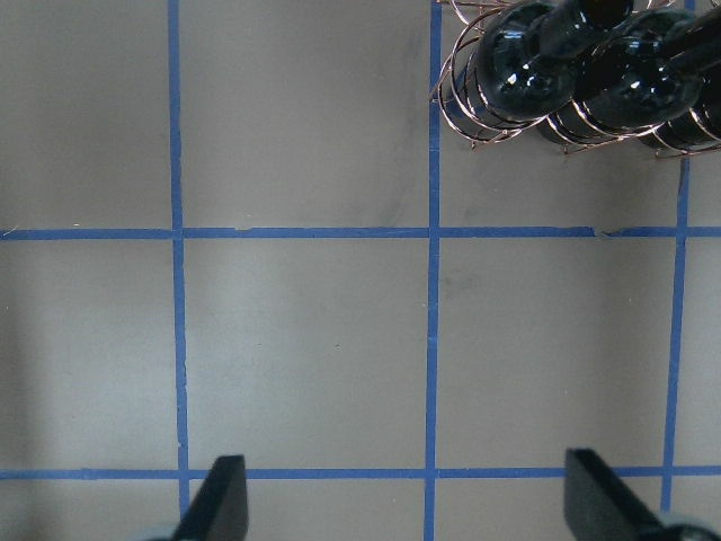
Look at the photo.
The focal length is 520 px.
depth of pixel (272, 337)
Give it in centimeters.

50.5 cm

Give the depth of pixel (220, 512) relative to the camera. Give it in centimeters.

12.0 cm

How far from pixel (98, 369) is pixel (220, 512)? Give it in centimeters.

45.2 cm

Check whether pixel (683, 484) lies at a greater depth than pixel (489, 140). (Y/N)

Y

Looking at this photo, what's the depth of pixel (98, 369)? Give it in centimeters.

50.7 cm

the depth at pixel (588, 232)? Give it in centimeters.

49.7 cm

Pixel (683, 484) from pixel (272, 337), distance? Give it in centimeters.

43.8 cm

